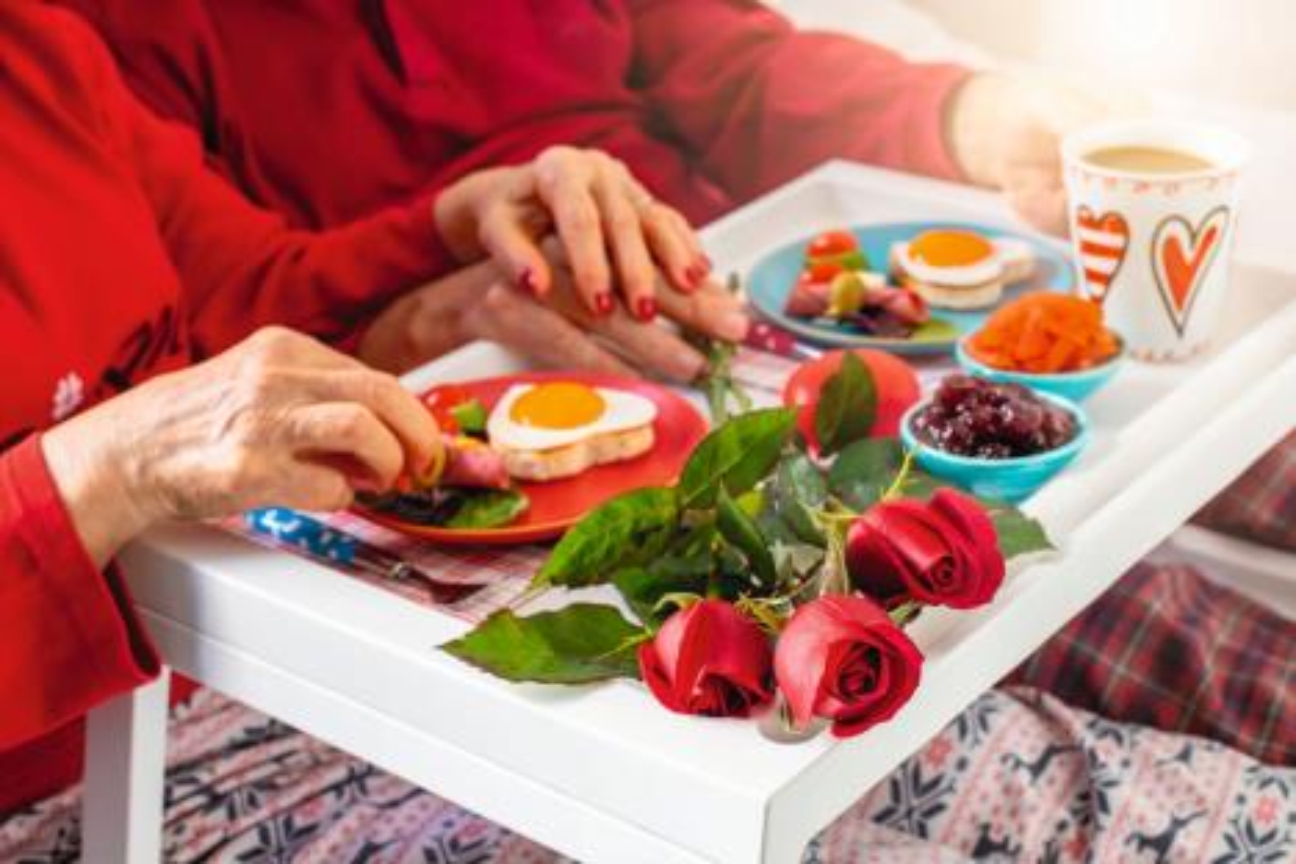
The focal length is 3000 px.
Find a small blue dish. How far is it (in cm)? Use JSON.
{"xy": [998, 469], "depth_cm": 142.2}
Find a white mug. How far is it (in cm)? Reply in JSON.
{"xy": [1156, 234], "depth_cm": 154.8}
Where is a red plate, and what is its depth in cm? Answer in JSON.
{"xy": [588, 483], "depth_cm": 144.1}
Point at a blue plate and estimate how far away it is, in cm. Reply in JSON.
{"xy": [879, 256], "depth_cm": 173.3}
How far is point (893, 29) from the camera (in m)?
2.08
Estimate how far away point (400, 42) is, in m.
1.99
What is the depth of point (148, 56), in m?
1.87
